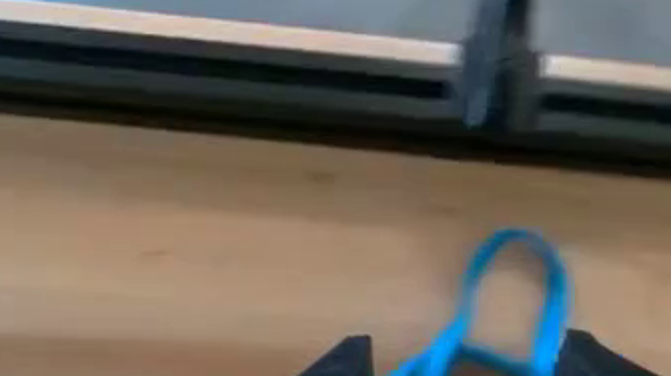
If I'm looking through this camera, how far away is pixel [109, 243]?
It's about 0.192 m away.
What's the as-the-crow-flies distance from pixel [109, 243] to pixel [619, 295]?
I get 0.146 m.
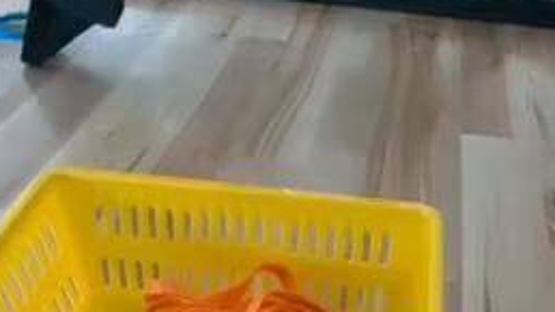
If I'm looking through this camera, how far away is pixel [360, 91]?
It's about 0.473 m away.
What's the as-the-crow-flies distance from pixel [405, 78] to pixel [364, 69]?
I get 0.031 m.
